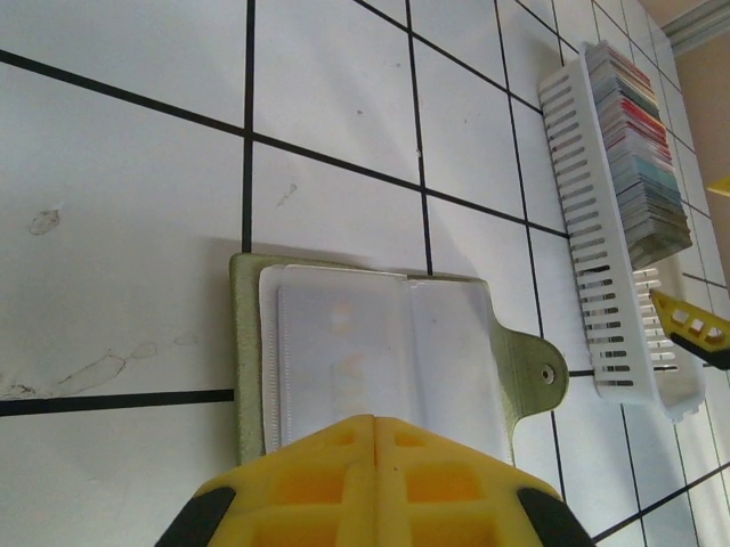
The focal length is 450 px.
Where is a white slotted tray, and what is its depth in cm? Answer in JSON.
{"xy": [627, 375], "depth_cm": 29.0}
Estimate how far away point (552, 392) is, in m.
0.23
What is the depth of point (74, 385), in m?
0.13
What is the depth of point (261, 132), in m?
0.18
